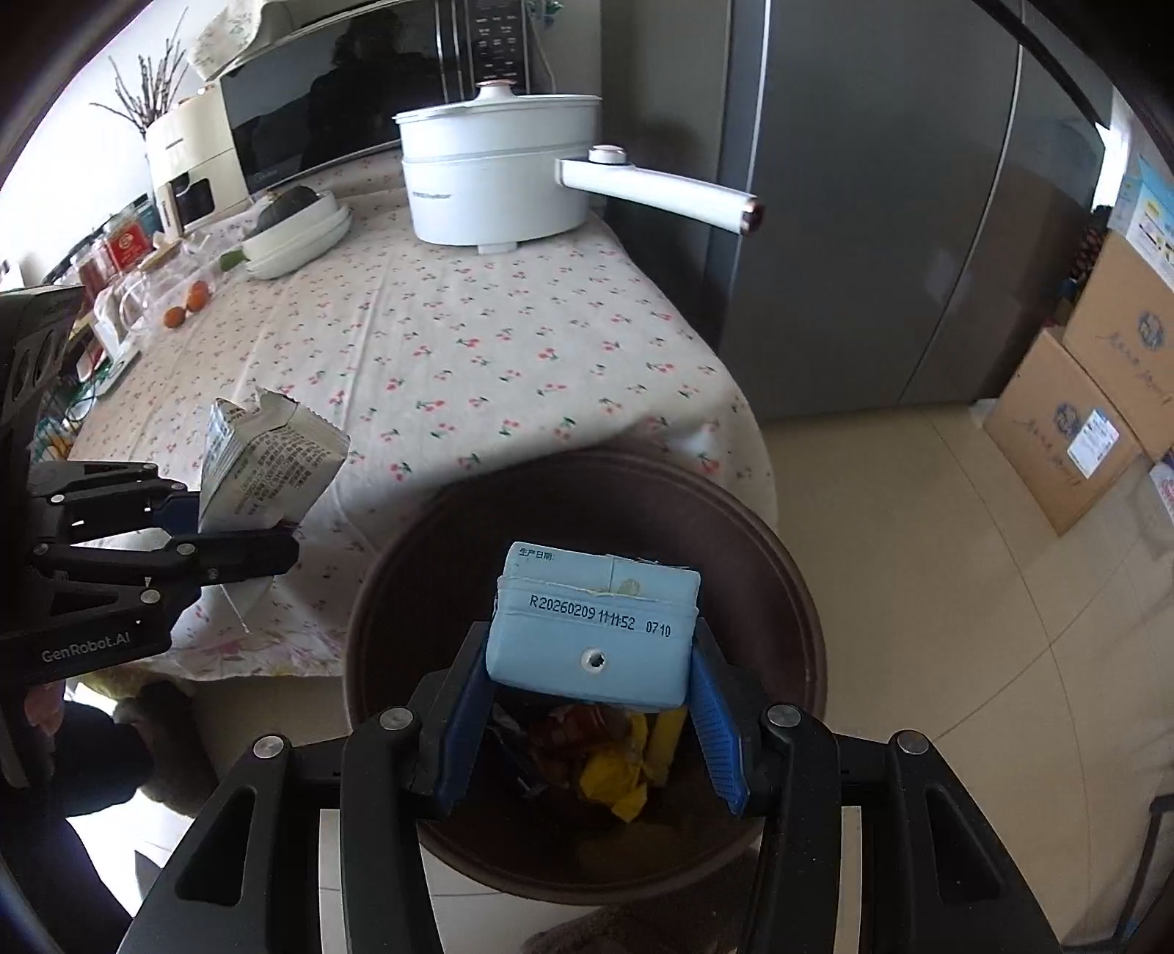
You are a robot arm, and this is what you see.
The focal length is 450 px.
Of the two, the blue carton and the white pot, the one nearest the camera is the blue carton.
Seen from the camera, the open brown bin lies at a depth of 23.1 centimetres.
The real-world width of the blue carton is close to 4.8 centimetres.
